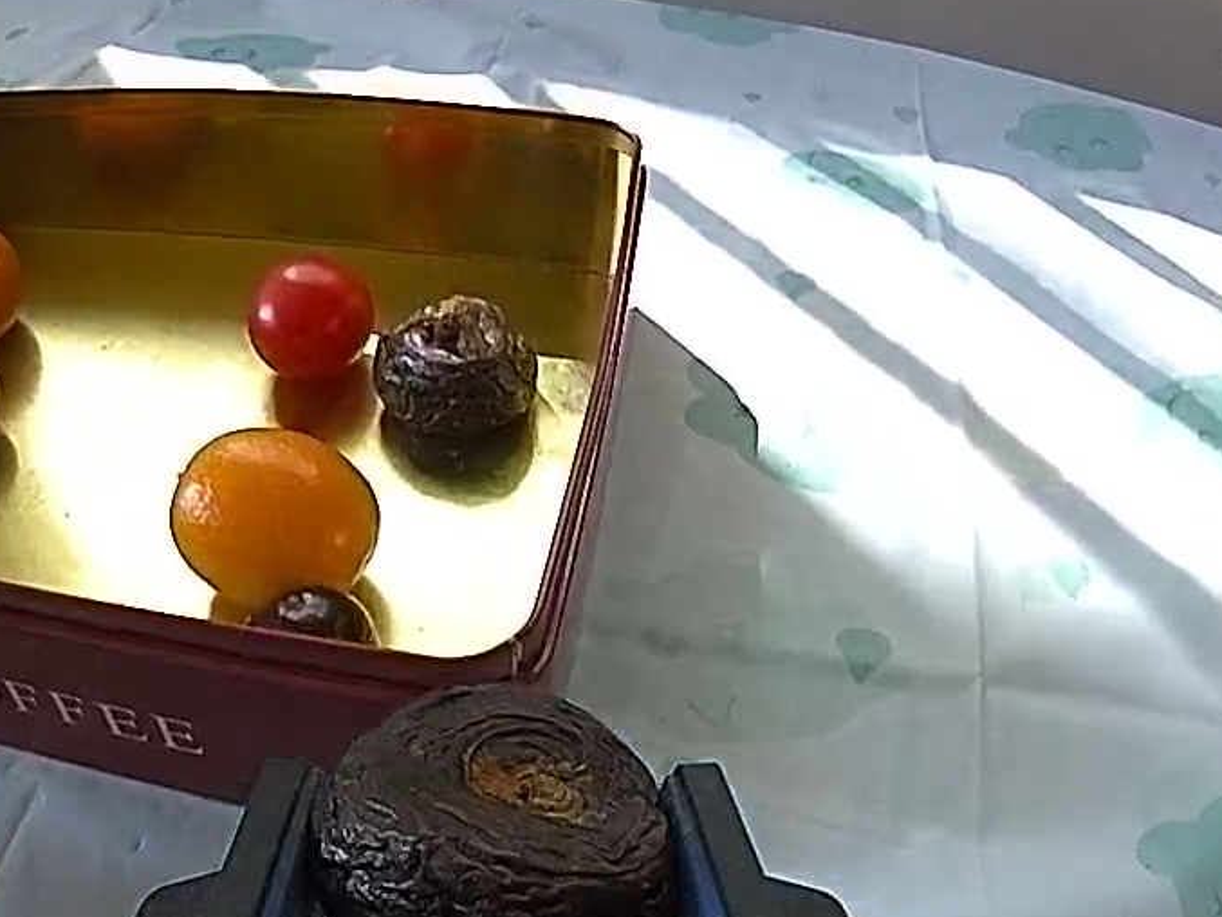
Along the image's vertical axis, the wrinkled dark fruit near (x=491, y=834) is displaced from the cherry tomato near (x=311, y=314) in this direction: down.
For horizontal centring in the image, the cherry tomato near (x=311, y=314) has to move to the right.
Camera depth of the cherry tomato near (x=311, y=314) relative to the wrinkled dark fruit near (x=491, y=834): farther.
